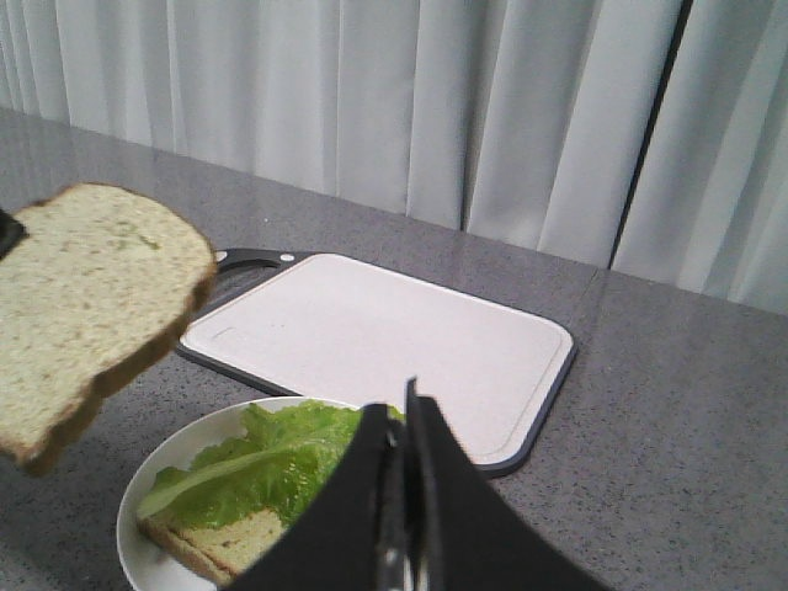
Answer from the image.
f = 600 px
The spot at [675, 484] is 0 in above the tabletop.
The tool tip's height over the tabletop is 9 in.
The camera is 12 in above the tabletop.
